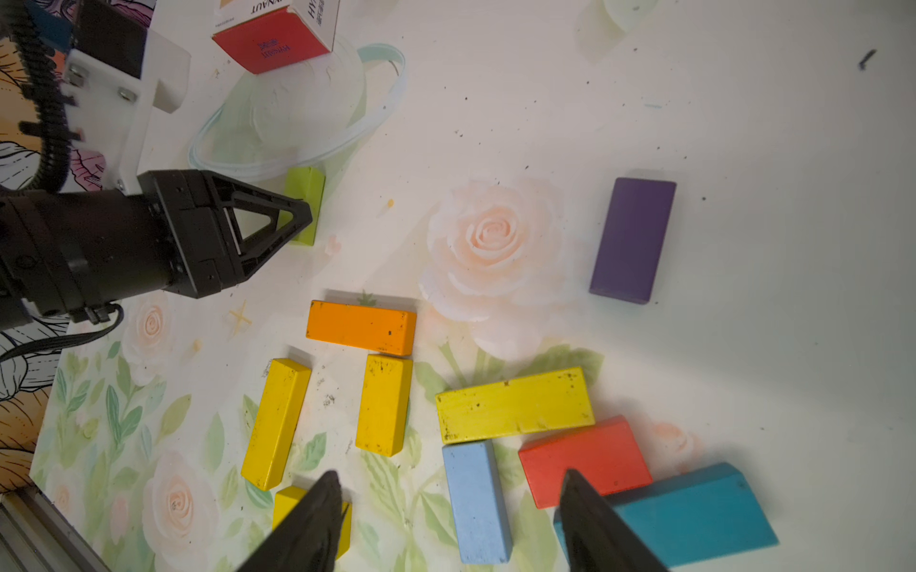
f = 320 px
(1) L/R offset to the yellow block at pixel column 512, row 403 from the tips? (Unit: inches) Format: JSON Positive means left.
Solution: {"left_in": -1.4}
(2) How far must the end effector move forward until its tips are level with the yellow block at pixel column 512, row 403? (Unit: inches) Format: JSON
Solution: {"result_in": 3.1}
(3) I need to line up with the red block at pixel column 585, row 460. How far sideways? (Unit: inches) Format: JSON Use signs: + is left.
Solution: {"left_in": -2.8}
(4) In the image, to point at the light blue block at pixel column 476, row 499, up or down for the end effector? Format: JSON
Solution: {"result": "down"}
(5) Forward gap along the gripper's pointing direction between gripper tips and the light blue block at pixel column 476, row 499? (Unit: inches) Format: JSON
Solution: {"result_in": 2.2}
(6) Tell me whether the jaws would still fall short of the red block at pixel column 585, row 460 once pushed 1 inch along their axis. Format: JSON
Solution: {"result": true}
